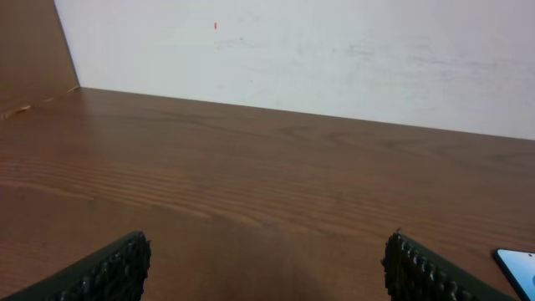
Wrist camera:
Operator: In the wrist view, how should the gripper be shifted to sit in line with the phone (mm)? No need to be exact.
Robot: right by 267mm, then down by 165mm
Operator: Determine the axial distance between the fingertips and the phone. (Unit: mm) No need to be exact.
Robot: approx. 139mm
